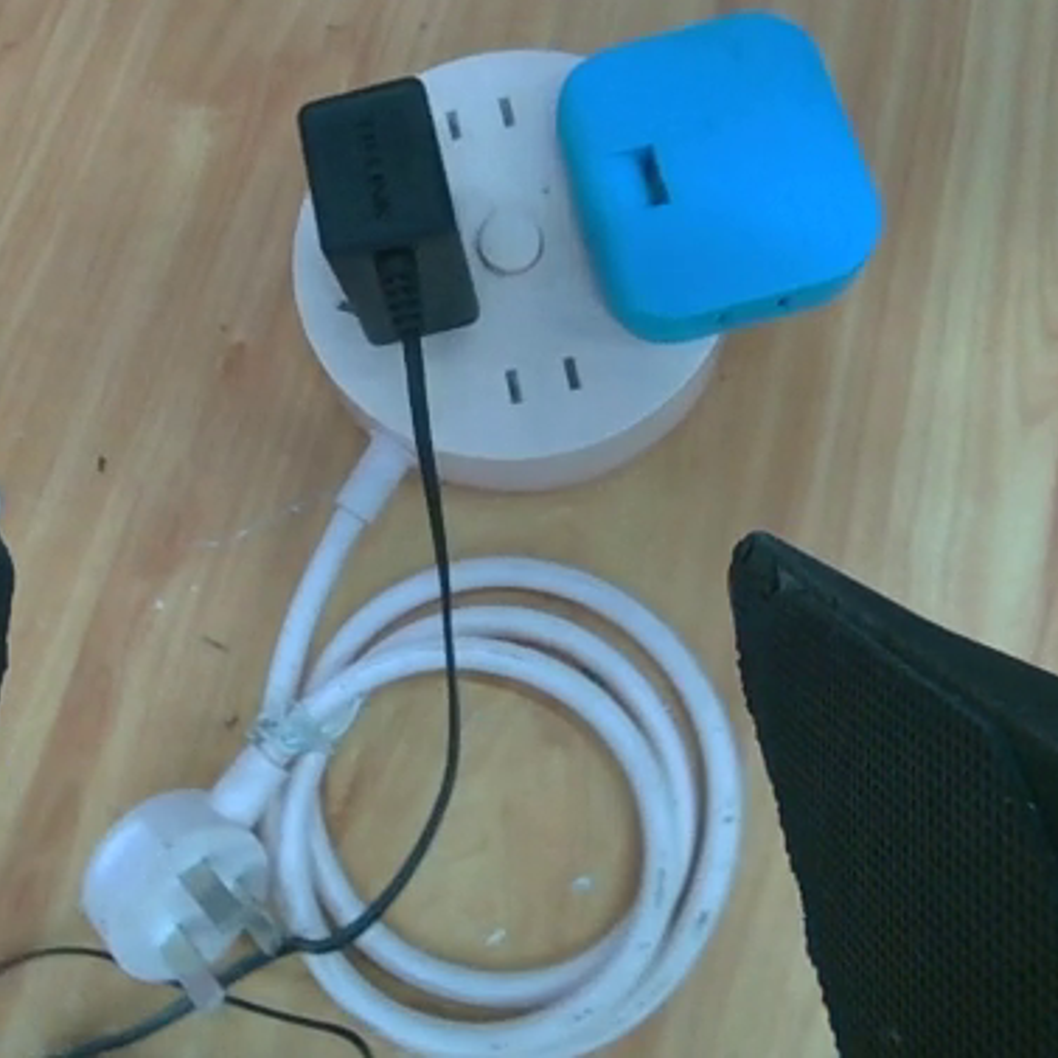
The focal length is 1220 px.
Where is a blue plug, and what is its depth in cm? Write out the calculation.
Position in the image: (722, 189)
Edges: (679, 29), (759, 321)
Size in pixels = sqrt((759 - 679)^2 + (321 - 29)^2) = 303 px
True size ≈ 6.7 cm
Distance from the camera = focal length * true size / size in pixels = 1220 * 6.7 / 303 = 27.0 cm
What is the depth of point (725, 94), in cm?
25.5
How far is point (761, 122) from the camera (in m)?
0.252
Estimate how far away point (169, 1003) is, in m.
0.256
